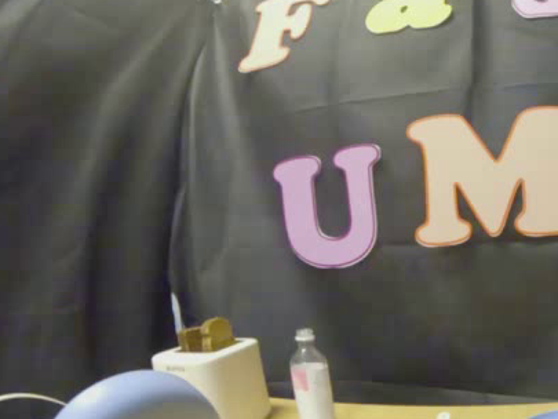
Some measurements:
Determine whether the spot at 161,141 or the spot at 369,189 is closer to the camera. Pretty sure it's the spot at 369,189.
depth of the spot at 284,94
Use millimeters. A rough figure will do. Depth: 1201 mm.
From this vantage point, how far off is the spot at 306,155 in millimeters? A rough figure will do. The camera is 1124 mm from the spot at 306,155.
